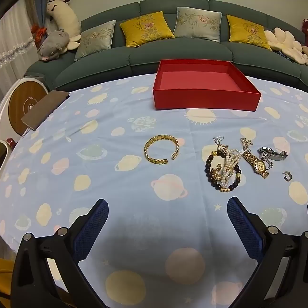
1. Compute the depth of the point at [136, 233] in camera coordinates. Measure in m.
Roughly 0.167 metres from the viewpoint.
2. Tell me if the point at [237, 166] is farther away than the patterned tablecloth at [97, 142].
no
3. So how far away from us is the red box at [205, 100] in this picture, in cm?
Close to 28.3 centimetres.
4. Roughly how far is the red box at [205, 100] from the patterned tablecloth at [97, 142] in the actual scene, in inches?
About 9.4 inches, straight-line.
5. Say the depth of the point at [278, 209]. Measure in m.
About 0.143 metres.
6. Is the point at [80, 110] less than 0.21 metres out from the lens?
no
